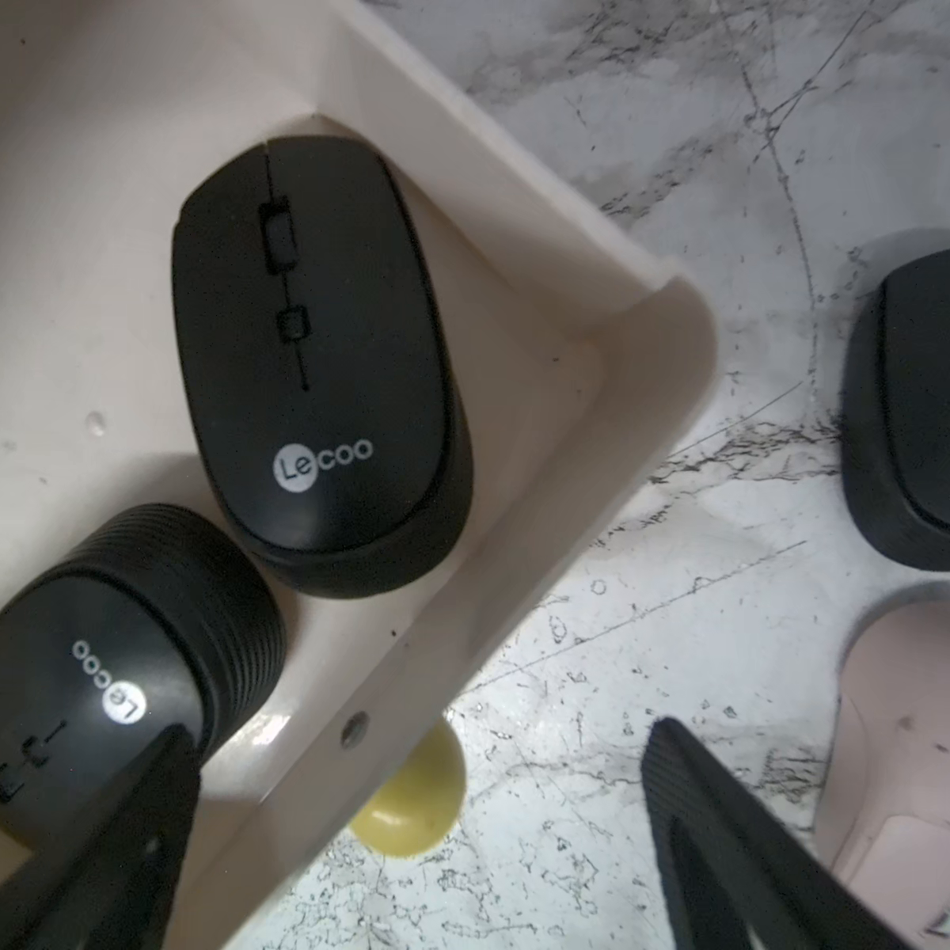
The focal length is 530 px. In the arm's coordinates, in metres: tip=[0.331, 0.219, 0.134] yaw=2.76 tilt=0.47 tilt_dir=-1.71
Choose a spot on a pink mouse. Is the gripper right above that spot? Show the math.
Pink mouse: at (920, 739)
Where the gripper would land: (451, 596)
Error right in the picture ~ 0.150 m
Error up in the picture ~ -0.031 m
Picture right, in the arm's axes = (cos(yaw), sin(yaw)) = (cos(2.76), sin(2.76)) = (-0.928, 0.372)
Picture up, in the arm's axes = (-sin(yaw), cos(yaw)) = (-0.372, -0.928)
Move = error right * picture right + error up * picture up = 0.150 * (-0.928, 0.372) + (-0.031) * (-0.372, -0.928) = (-0.128, 0.085) m
New position = tip + move = (0.331, 0.219) + (-0.128, 0.085) = (0.203, 0.304) m
Length of the move = sqrt((-0.128)**2 + 0.085**2) = 0.154 m
Lined up (within 0.02 m)? 0.154 >= 0.02, so no
